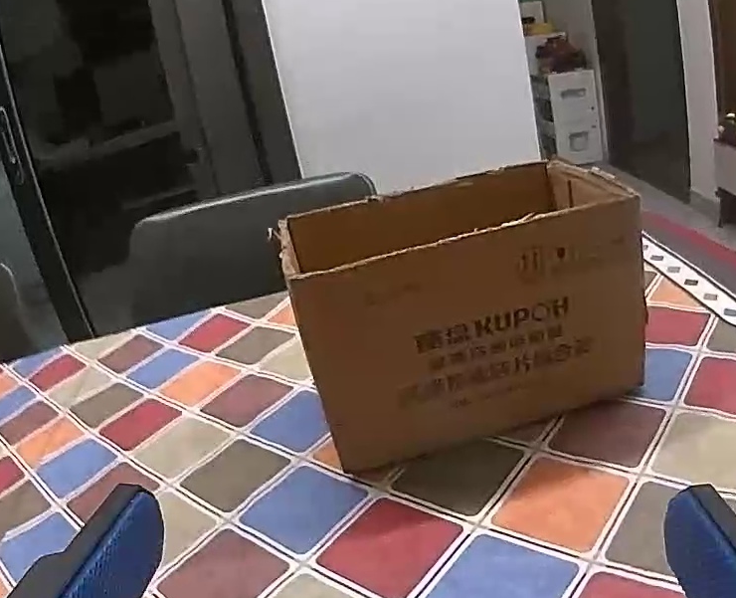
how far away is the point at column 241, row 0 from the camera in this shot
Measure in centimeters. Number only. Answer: 126.5
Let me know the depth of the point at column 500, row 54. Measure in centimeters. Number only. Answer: 136.9
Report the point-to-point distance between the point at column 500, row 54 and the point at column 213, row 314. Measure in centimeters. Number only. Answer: 101.8
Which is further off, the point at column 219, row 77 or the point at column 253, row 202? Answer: point at column 219, row 77
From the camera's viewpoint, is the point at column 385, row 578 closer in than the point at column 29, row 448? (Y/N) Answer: Y.
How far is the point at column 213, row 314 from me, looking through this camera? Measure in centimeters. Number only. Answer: 72.9
